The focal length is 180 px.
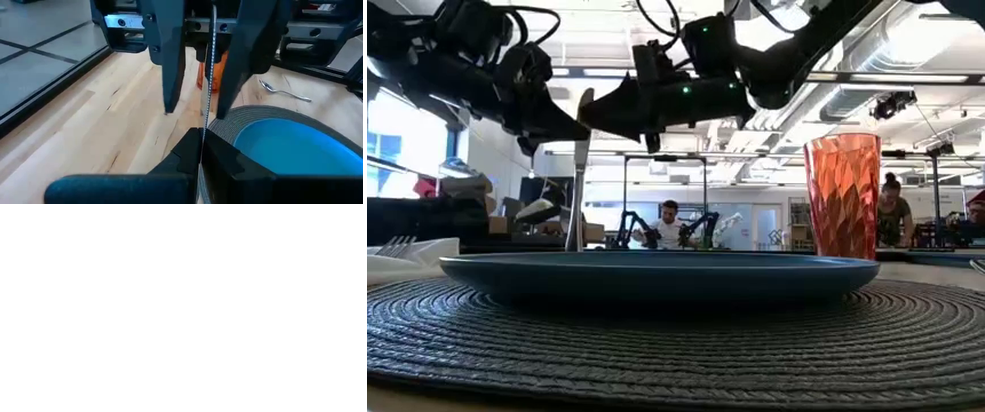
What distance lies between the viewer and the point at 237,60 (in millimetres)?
106

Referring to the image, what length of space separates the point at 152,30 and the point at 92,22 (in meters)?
3.22

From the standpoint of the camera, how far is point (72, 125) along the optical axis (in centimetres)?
30.3

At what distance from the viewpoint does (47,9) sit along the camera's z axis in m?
2.90

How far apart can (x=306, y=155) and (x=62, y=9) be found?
3.85 m

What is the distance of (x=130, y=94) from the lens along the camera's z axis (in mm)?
390

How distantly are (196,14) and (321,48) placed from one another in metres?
0.10

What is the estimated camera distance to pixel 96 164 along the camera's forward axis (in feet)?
0.86

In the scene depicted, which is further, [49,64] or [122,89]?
[49,64]

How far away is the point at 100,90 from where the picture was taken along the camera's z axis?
0.38 metres

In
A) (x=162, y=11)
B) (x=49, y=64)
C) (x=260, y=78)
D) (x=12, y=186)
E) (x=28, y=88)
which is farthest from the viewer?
(x=49, y=64)

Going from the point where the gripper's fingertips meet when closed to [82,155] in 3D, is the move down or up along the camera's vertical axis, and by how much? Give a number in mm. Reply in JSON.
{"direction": "down", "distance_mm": 58}

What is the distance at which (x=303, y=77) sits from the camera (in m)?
0.61

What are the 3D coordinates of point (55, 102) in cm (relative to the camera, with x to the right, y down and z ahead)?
(-23.4, -0.2, 33.5)

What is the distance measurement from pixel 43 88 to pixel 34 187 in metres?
0.19

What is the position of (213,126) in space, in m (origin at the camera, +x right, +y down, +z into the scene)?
(0.058, 0.043, 0.350)

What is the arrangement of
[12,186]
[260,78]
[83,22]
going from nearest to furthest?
[12,186] < [260,78] < [83,22]

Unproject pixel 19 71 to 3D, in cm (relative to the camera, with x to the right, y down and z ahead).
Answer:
(-147.3, -29.5, 163.5)

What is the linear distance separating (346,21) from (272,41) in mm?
45

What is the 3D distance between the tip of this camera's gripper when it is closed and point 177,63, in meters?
0.04

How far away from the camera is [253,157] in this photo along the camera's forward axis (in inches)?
12.28

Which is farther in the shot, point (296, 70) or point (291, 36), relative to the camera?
point (296, 70)

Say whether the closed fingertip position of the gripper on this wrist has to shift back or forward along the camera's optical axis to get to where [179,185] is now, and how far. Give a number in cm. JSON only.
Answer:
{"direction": "back", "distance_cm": 7.5}

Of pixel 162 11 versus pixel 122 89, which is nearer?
pixel 162 11

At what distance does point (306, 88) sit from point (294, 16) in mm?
512

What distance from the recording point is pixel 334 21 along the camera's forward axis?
12.1cm

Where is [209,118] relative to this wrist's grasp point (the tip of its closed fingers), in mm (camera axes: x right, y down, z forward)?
(44, 10, 264)
